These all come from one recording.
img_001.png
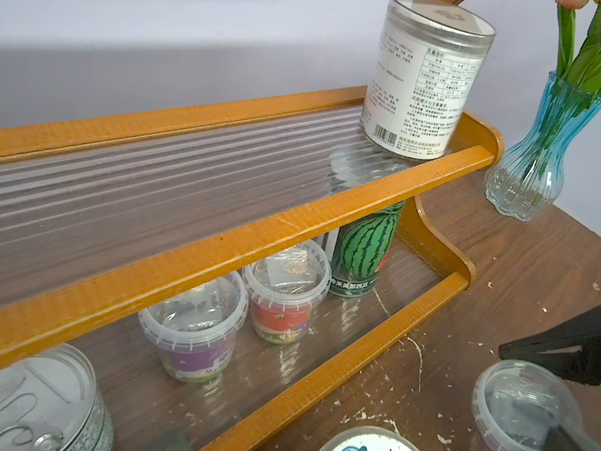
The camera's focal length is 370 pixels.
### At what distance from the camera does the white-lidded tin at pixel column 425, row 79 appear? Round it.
10 inches.

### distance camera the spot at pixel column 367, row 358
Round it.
13 inches.

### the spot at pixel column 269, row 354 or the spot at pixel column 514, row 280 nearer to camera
The spot at pixel column 269, row 354.

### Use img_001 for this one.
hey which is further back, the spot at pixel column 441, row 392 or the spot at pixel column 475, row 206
The spot at pixel column 475, row 206.

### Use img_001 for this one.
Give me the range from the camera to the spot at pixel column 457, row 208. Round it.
21 inches.

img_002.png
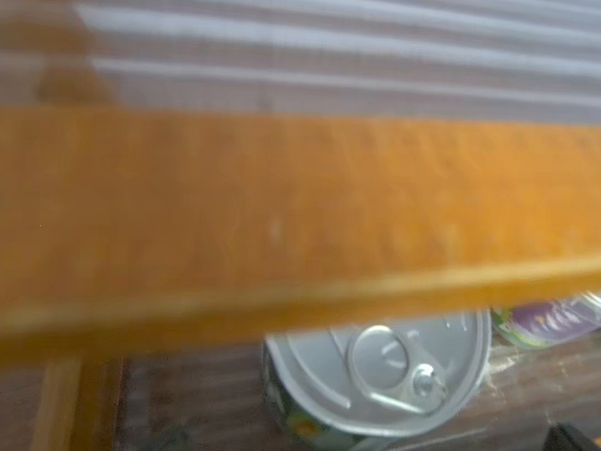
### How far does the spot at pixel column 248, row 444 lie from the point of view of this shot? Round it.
6 inches.

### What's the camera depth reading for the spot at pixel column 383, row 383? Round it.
4 inches.

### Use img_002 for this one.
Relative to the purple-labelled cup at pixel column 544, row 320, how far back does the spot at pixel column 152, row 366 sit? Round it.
1 inch.

